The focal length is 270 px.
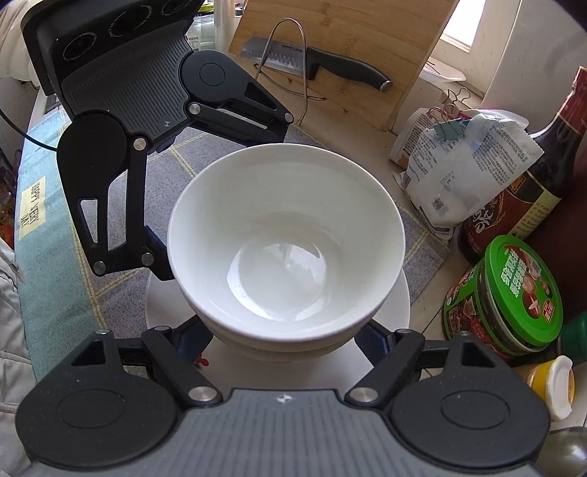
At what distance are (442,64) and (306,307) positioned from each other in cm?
43.6

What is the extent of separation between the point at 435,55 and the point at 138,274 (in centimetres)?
52.2

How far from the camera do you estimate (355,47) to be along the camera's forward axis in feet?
0.857

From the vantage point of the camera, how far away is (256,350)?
94mm

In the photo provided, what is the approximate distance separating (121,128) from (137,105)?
0.016m

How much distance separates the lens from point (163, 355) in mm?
72

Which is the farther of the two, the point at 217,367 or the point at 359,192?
the point at 217,367

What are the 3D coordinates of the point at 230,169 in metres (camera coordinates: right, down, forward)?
(-0.027, -0.042, 0.135)

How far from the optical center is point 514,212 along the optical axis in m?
0.180

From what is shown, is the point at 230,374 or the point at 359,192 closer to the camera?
the point at 359,192

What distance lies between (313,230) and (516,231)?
206 millimetres

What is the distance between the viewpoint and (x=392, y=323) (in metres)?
0.166

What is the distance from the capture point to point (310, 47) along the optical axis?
11.13 inches

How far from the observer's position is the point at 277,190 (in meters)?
0.146

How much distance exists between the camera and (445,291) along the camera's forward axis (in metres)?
0.234

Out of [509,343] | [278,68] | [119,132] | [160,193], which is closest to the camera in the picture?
[119,132]

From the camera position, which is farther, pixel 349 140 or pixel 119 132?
pixel 349 140

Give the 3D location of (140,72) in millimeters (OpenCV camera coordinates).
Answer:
(-82, -102, 115)

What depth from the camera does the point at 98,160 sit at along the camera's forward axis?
11.3 cm

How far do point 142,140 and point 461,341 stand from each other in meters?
0.172

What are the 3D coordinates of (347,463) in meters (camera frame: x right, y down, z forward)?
(0.011, 0.037, 0.036)

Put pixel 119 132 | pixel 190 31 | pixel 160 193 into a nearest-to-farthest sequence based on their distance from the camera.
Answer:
pixel 119 132, pixel 160 193, pixel 190 31

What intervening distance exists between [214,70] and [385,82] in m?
0.190
